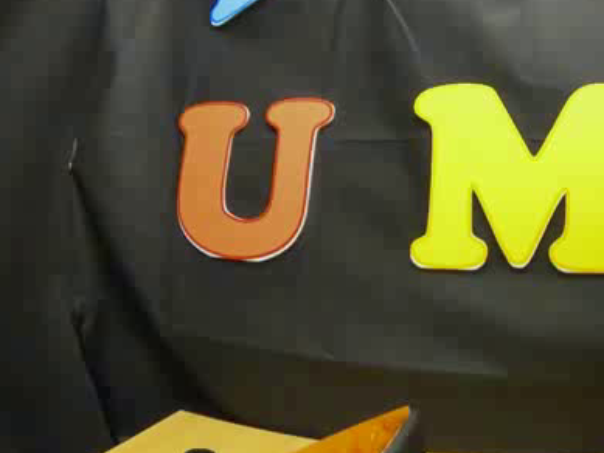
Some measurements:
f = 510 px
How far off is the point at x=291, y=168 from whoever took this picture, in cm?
92.3 cm
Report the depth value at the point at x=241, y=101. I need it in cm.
100.1 cm
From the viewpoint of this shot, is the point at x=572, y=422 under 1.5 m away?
Yes
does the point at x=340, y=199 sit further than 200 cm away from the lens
No
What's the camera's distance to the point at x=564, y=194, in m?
0.683 m
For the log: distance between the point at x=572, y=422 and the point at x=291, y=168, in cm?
70.5 cm
